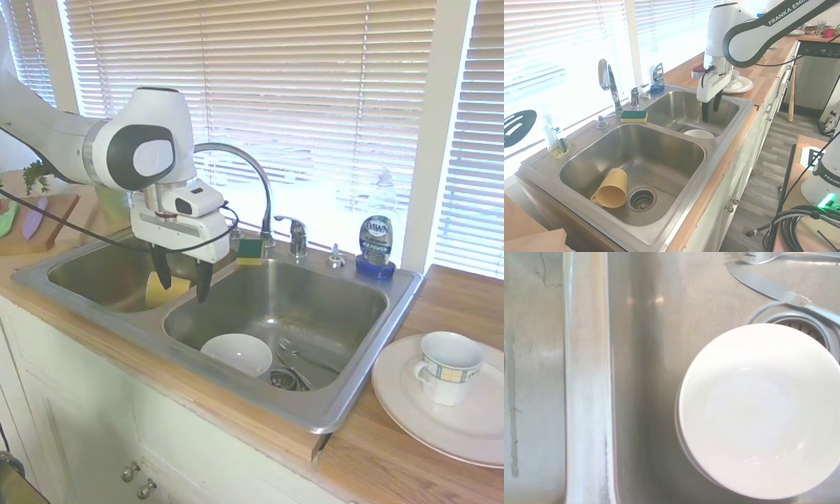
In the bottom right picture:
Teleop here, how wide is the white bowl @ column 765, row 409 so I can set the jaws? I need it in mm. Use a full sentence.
In reality, the white bowl @ column 765, row 409 is 154 millimeters wide.

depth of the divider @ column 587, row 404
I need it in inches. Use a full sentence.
Looking through the camera, the divider @ column 587, row 404 is about 9.1 inches away.

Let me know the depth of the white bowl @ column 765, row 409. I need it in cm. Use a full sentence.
The distance between the lens and the white bowl @ column 765, row 409 is 34.1 centimeters.

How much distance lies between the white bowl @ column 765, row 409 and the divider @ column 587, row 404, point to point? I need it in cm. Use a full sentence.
The divider @ column 587, row 404 lies at a distance from the white bowl @ column 765, row 409 of about 17.9 centimeters.

